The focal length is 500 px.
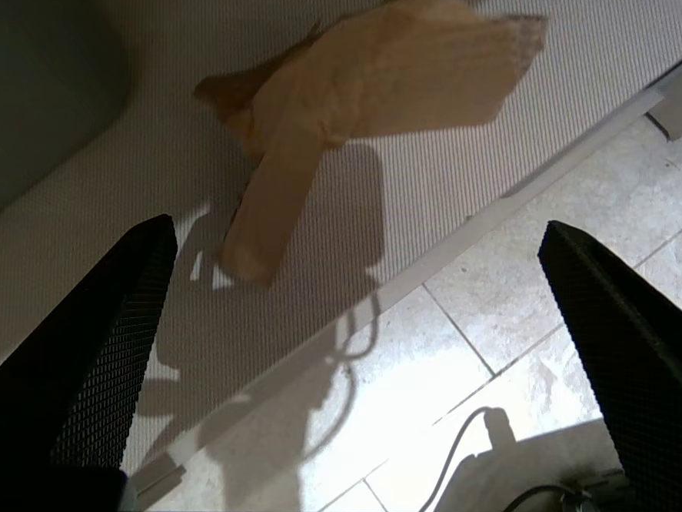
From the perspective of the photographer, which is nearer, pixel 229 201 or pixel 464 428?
pixel 229 201

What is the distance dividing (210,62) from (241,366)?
0.125m

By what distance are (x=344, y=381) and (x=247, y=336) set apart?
0.429 metres

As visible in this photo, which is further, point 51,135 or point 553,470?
point 553,470

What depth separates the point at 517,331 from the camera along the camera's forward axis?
621mm

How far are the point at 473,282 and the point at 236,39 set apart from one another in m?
0.482

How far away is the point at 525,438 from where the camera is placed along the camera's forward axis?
1.984ft

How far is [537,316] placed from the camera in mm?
625

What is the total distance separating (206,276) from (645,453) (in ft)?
0.491

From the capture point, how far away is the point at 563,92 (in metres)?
0.213

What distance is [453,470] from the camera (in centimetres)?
59.6

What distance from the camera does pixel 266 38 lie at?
8.34 inches

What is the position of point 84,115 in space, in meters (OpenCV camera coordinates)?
(-0.099, -0.054, 0.187)

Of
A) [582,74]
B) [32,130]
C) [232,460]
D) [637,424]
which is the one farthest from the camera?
[232,460]

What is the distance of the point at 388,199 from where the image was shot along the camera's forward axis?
202mm

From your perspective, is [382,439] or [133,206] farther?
[382,439]

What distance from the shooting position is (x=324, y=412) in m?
0.594

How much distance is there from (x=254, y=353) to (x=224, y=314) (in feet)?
0.061

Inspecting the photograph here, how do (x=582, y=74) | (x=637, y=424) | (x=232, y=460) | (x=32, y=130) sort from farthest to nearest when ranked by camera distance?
(x=232, y=460)
(x=582, y=74)
(x=32, y=130)
(x=637, y=424)

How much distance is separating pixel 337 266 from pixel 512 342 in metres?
0.481

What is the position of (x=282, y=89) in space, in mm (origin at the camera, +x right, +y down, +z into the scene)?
(-16, -46, 137)

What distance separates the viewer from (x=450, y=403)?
604 mm

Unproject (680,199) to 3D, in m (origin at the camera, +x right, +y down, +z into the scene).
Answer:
(0.426, -0.071, 0.648)
